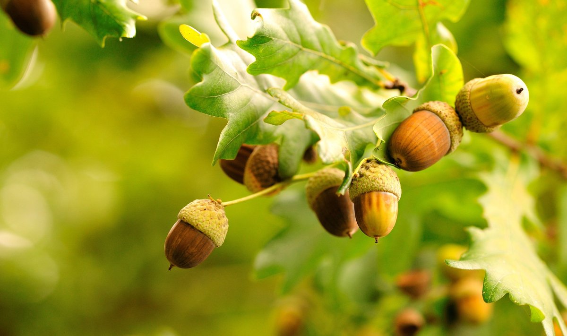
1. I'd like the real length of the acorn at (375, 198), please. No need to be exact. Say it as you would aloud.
three centimetres
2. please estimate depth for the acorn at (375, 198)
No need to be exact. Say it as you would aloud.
twenty-three centimetres
